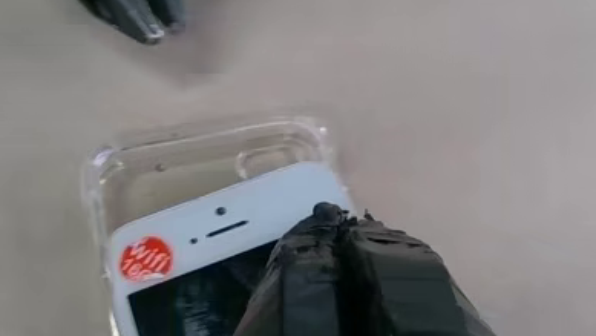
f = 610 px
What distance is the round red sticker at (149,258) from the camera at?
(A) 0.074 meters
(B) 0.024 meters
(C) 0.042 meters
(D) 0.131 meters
D
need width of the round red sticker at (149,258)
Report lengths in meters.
0.011 meters
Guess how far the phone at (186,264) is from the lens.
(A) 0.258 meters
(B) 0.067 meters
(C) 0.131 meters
C
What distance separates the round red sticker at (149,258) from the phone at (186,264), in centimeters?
0.8 centimeters
